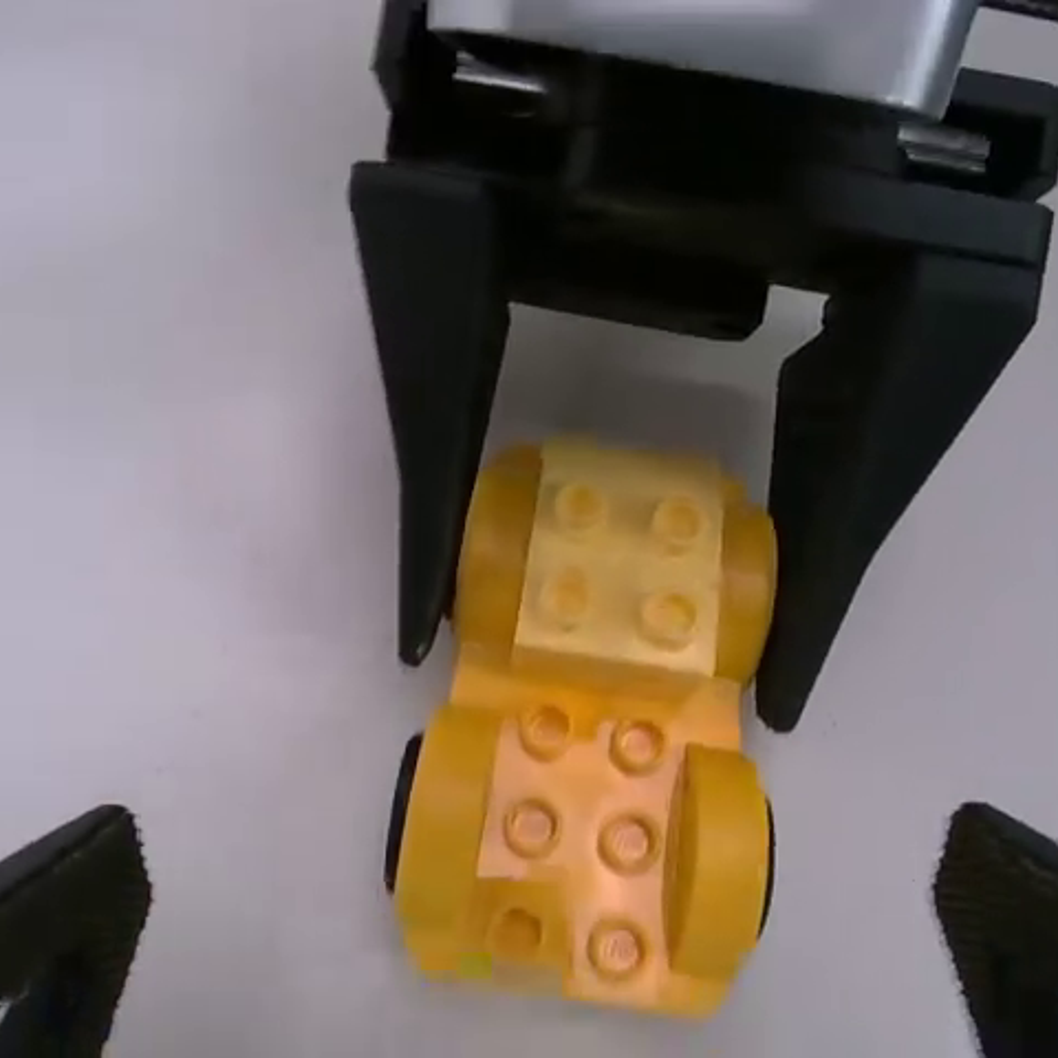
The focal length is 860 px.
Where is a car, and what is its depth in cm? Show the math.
Pixel: (594, 691)
Opposite edges: (563, 994), (646, 451)
Size in pixels = sqrt((646 - 563)**2 + (994 - 451)**2) = 549 px
Actual size ~ 8.8 cm
Distance from the camera = focal length * actual size / size in pixels = 860 * 8.8 / 549 = 13.8 cm
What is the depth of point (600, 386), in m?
0.201
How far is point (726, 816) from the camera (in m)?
0.132
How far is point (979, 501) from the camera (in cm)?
19.6
